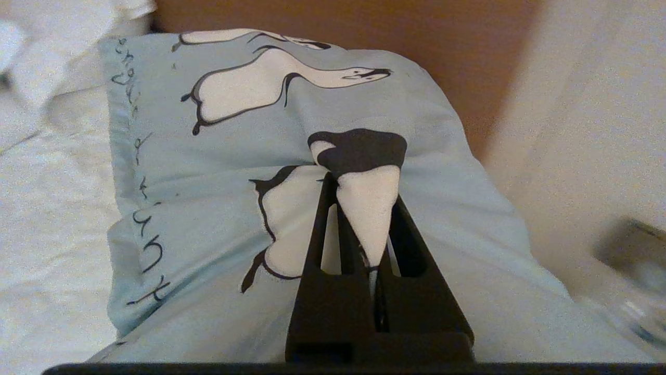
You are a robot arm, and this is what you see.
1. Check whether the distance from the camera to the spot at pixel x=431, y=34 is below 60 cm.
Yes
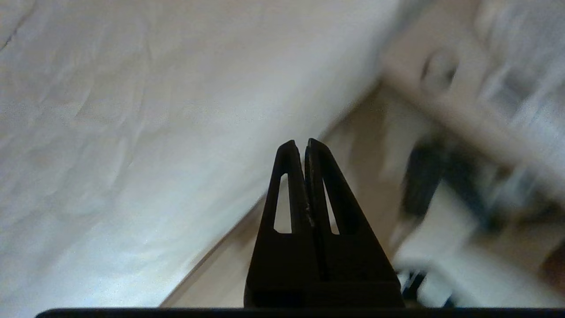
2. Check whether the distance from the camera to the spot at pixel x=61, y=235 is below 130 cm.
Yes
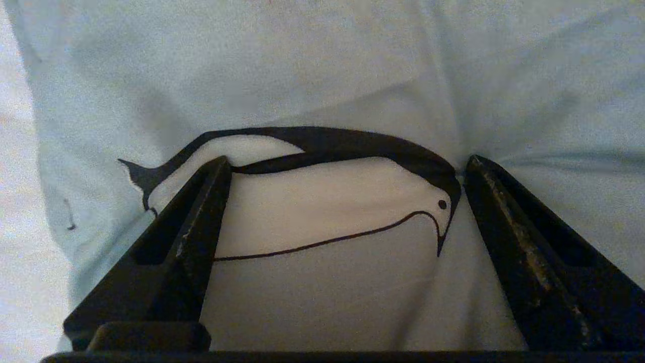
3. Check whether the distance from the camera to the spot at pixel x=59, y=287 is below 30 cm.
Yes
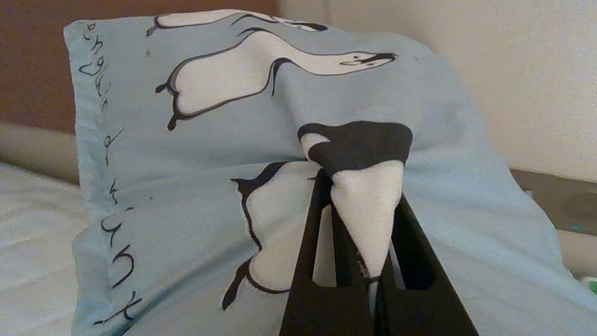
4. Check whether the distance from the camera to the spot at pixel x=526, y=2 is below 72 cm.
Yes
